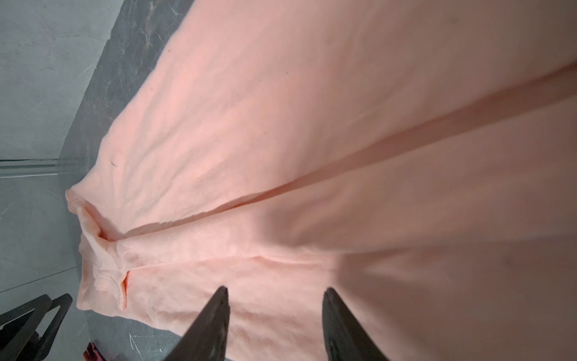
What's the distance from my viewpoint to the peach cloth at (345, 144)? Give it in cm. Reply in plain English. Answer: About 9.6cm from the camera.
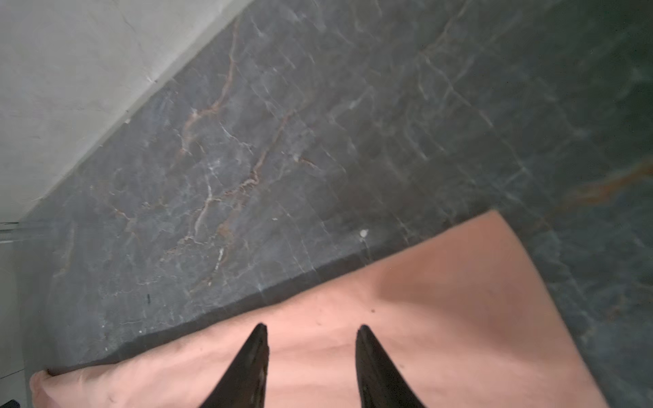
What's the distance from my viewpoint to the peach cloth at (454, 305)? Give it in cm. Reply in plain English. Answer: About 10.1cm from the camera.
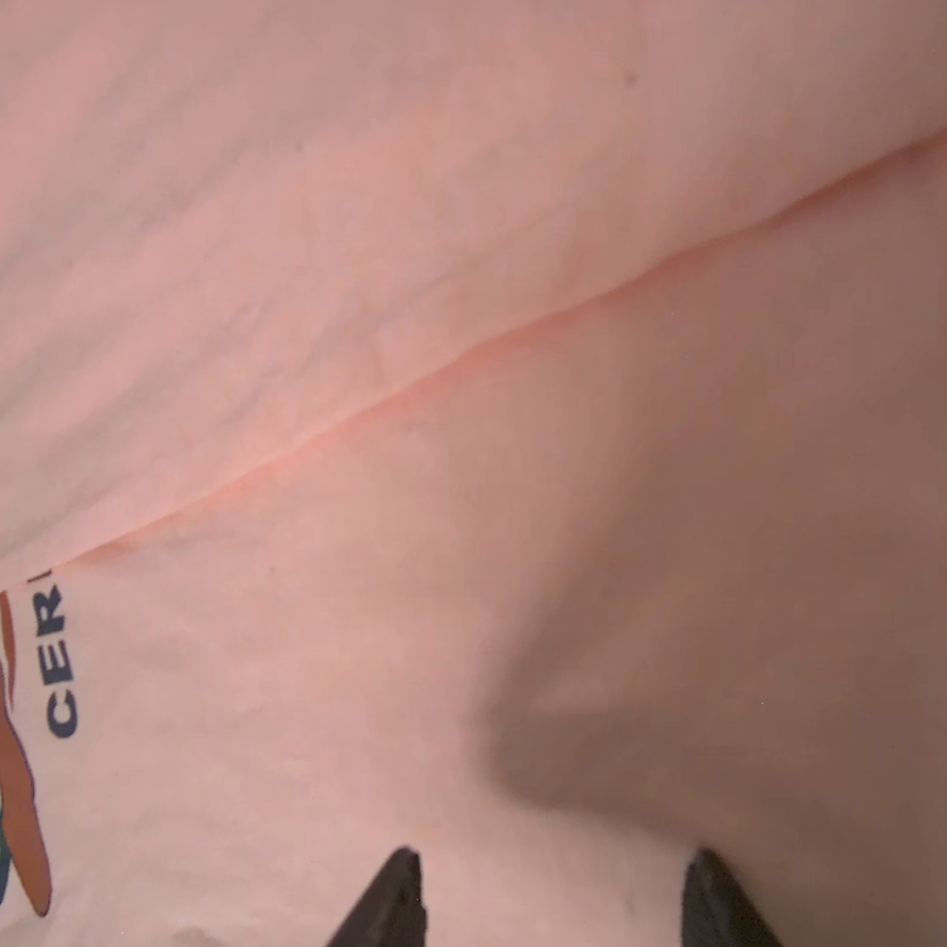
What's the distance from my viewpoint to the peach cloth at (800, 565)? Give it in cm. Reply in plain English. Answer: About 8.8cm from the camera.
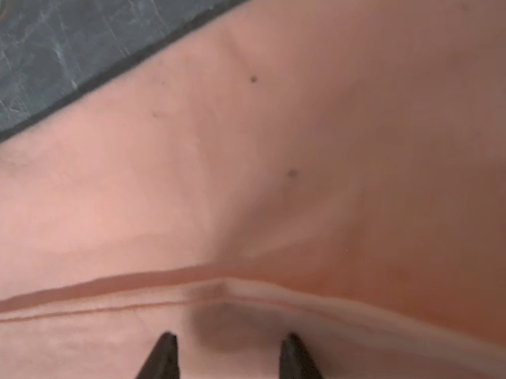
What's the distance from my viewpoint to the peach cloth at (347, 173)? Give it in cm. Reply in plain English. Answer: About 9.0cm from the camera.
